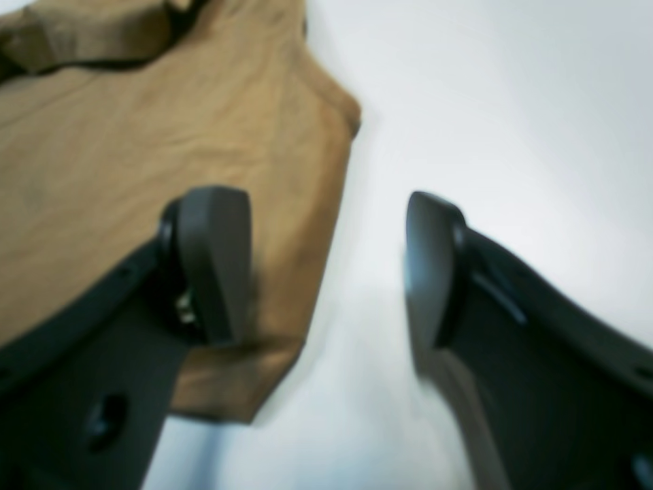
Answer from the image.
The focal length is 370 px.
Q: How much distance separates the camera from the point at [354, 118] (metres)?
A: 0.166 m.
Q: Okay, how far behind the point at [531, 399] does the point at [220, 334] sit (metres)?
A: 0.026 m.
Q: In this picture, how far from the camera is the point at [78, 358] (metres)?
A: 0.060 m.
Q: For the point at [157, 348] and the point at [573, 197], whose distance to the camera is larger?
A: The point at [573, 197].
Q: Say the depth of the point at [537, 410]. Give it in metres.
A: 0.066 m.
